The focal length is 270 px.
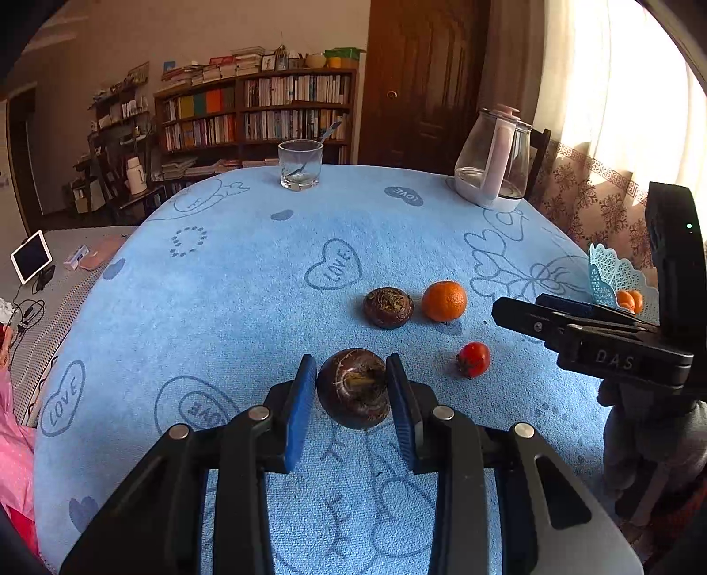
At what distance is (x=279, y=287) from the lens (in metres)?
0.251

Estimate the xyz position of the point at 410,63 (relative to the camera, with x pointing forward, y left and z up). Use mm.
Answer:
(1384, -418, 1605)

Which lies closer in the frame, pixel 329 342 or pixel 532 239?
pixel 329 342

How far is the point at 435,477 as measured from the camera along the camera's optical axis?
0.134 meters

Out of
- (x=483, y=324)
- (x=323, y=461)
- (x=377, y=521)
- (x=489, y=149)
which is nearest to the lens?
(x=377, y=521)

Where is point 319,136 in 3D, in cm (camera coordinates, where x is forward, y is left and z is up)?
(166.9, 21.8, 108.4)

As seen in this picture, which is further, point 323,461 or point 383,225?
point 383,225

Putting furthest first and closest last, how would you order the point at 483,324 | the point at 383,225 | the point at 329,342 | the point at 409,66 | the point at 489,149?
the point at 409,66, the point at 489,149, the point at 383,225, the point at 483,324, the point at 329,342

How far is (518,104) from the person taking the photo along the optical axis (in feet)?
3.641

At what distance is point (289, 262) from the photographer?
0.279m

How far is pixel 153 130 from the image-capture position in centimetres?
156.4

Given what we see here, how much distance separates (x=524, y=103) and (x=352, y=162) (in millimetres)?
1294

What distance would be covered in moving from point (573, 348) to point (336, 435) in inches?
5.66

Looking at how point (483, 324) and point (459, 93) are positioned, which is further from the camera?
point (459, 93)

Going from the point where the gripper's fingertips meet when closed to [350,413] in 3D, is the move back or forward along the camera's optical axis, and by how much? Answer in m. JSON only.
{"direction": "back", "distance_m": 0.020}

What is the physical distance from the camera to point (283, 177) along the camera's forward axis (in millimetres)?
432

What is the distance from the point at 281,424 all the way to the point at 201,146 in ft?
7.653

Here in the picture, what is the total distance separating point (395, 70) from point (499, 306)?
203.6 centimetres

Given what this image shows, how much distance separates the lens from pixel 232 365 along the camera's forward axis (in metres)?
0.185

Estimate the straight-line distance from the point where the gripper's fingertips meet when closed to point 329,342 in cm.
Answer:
8.2

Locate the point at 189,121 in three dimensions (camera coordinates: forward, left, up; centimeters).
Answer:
(157.0, 128.7, 135.8)

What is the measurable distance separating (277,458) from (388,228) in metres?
0.321

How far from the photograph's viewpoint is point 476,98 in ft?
4.689

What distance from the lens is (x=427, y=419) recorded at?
76mm

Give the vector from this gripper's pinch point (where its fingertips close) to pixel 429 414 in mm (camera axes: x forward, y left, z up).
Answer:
(-53, -25, -4)

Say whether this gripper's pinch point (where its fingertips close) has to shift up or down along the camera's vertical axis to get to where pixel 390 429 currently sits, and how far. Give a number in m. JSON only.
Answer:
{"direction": "down", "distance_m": 0.056}

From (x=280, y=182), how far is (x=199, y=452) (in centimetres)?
46.1
